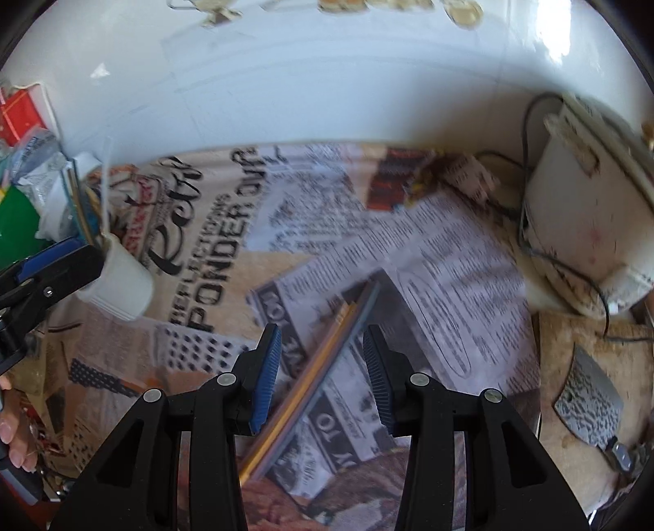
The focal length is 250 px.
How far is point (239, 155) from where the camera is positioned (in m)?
0.33

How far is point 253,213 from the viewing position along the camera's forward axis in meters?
0.34

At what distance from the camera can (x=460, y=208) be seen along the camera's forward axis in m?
0.30

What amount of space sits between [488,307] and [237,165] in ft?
1.32

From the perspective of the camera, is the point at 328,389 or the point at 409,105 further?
the point at 409,105

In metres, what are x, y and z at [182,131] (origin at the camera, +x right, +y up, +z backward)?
(-0.225, 0.227, -0.326)

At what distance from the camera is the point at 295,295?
0.27 meters

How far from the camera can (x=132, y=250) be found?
13.35 inches

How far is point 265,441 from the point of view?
192 millimetres

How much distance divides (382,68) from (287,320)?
1.032 ft

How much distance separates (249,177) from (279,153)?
8.4cm

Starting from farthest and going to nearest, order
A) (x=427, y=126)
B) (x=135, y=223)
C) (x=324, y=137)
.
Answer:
1. (x=135, y=223)
2. (x=324, y=137)
3. (x=427, y=126)

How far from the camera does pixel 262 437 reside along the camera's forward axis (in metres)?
0.19

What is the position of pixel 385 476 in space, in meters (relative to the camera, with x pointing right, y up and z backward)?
(0.060, -0.188, -0.166)

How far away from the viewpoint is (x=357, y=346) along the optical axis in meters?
0.23

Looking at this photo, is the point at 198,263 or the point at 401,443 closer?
the point at 401,443

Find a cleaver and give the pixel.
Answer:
(592, 404)

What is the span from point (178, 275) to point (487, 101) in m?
0.48
